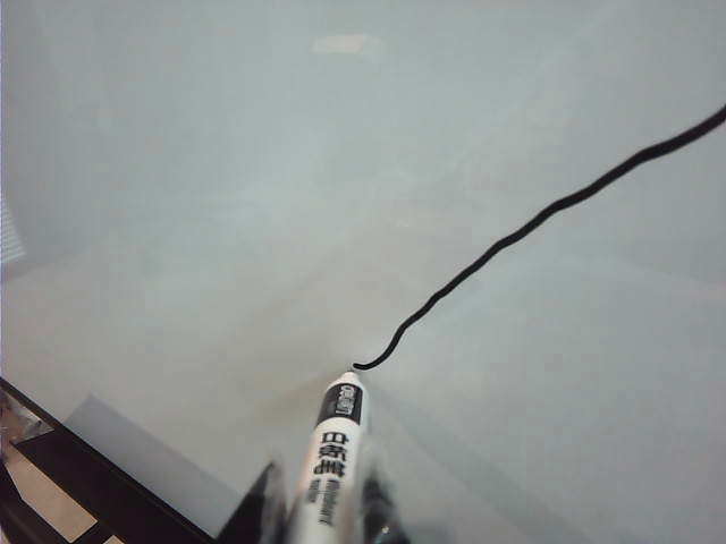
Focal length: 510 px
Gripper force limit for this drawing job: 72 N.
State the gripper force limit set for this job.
72 N
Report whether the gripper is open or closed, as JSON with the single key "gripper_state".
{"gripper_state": "closed"}
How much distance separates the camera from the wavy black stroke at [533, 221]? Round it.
Estimated at 13 cm.
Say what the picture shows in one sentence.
A whiteboard marker held in a gripper points at a pale board with a wavy black line drawn on it.
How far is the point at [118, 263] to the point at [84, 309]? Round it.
Best guess: 8 cm.
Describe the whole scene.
A gripper holds a white and black whiteboard marker with its tip at a pale, glossy surface. A wavy black line runs from near the tip up to the right edge of the view. A dark edge or frame crosses the lower left corner, with some clutter beyond it.
